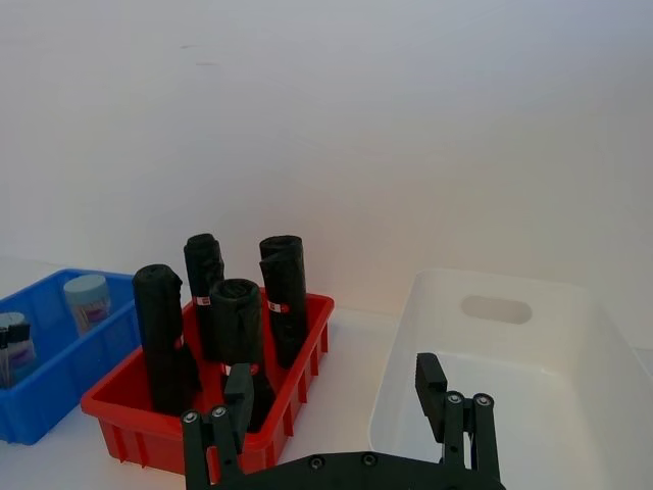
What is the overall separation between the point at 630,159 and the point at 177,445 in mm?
545

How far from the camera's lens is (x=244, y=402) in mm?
155

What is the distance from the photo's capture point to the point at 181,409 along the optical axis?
416 millimetres

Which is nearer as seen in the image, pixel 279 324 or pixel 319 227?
pixel 279 324

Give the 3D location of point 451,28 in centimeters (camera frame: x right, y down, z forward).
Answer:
(14.1, -24.2, 44.4)

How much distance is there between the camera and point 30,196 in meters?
0.722

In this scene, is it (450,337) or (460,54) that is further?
(450,337)

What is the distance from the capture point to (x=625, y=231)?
46.9 cm

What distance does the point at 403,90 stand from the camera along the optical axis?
48.3 centimetres

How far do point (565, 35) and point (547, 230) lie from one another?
21.7 cm

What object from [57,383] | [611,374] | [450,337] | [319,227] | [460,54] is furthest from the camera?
[319,227]

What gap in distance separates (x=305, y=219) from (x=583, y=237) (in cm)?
35.8

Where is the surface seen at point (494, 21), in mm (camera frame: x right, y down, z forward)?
(183, -242, 431)

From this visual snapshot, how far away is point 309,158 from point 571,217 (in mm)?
337

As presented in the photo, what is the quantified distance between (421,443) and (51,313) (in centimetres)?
52.8

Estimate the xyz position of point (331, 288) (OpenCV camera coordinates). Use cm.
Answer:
(0.9, 6.6, 61.9)

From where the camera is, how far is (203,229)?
644 mm

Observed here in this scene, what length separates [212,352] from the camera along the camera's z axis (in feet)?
1.629

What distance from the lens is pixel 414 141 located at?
1.644 ft

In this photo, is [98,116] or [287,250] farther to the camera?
[98,116]

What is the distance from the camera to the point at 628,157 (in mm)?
441

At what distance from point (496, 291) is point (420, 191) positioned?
156mm

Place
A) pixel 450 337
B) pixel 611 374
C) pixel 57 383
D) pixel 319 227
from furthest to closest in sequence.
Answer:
pixel 319 227, pixel 450 337, pixel 57 383, pixel 611 374
